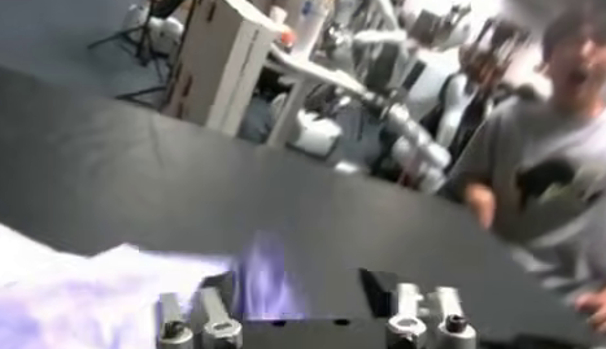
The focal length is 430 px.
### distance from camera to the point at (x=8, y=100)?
about 45.1 centimeters

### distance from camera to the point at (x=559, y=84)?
about 113.2 centimeters

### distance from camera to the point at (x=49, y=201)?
about 35.3 centimeters

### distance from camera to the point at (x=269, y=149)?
about 66.9 centimeters

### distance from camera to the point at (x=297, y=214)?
about 53.9 centimeters

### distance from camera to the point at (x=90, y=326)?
about 24.7 centimeters

